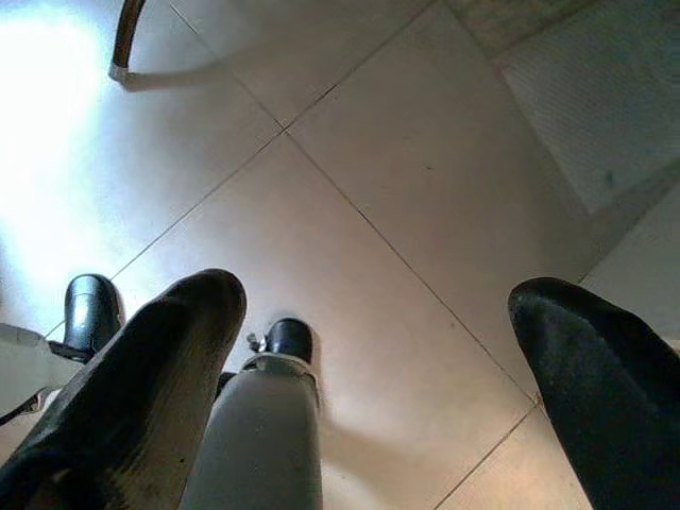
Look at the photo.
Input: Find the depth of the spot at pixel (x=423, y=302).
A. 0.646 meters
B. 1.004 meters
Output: A. 0.646 meters
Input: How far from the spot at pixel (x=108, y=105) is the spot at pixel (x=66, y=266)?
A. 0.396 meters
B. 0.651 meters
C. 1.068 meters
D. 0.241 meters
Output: D. 0.241 meters
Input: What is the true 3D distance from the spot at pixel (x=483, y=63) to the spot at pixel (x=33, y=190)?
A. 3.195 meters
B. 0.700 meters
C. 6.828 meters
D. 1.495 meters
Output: B. 0.700 meters
